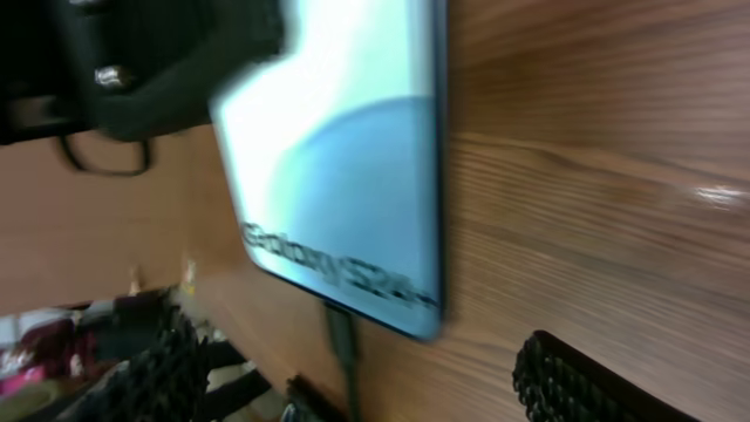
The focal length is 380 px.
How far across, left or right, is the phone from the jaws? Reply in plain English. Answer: 0.009 metres left to line up with the phone.
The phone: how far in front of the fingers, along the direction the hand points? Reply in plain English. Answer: The phone: 0.008 metres.
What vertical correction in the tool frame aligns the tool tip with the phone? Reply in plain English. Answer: Moving 0.056 metres up aligns it.
